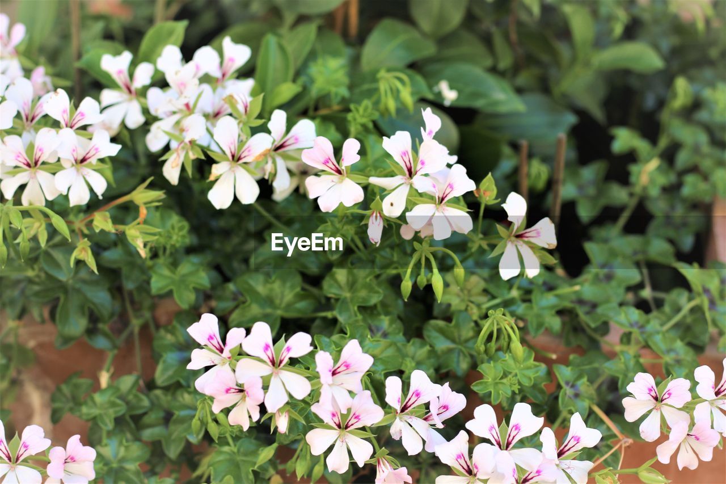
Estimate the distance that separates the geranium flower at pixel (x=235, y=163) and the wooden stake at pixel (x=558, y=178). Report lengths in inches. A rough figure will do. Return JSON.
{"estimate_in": 8}
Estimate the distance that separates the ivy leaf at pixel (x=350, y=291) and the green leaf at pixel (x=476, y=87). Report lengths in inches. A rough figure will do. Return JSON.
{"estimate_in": 8}
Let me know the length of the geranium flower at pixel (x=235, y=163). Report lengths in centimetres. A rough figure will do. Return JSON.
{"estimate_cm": 4}
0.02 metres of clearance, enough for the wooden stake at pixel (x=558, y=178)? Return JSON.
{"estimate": true}
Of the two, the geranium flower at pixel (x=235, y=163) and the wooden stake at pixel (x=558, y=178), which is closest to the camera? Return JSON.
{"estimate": "geranium flower"}
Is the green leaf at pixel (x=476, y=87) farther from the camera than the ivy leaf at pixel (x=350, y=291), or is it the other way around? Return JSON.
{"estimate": "green leaf"}
